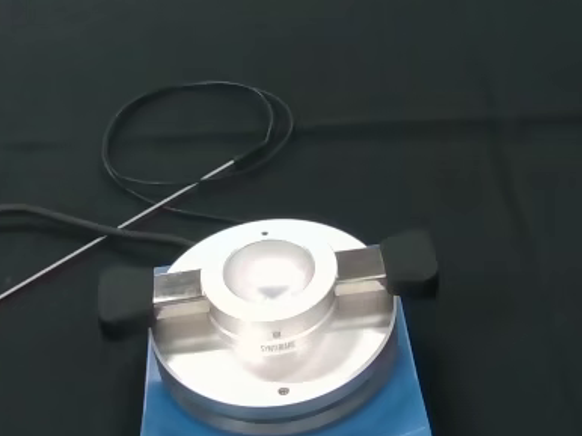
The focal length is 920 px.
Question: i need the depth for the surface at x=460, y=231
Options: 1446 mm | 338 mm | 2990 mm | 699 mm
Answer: 699 mm

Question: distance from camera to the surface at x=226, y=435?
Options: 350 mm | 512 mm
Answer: 512 mm

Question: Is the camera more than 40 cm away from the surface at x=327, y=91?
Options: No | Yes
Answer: Yes

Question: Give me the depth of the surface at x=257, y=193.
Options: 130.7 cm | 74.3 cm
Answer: 74.3 cm

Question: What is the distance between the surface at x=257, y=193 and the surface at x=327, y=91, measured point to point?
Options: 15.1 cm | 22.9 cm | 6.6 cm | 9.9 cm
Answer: 15.1 cm

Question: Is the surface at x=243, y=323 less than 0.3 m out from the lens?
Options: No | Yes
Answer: No

